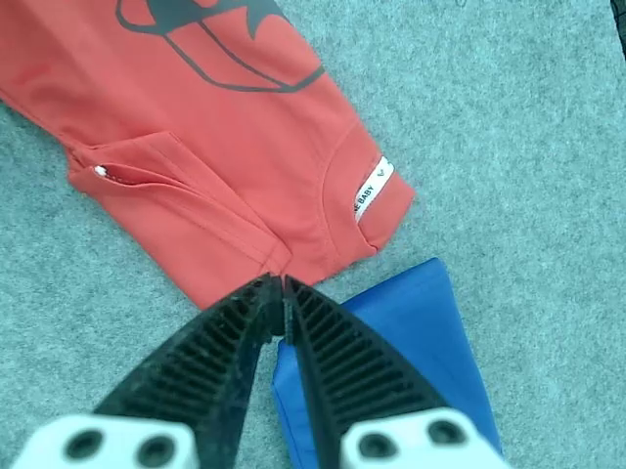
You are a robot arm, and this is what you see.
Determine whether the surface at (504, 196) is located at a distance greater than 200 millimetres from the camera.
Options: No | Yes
Yes
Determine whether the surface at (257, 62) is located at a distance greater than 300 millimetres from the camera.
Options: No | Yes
No
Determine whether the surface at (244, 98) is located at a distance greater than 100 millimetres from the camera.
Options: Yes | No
Yes
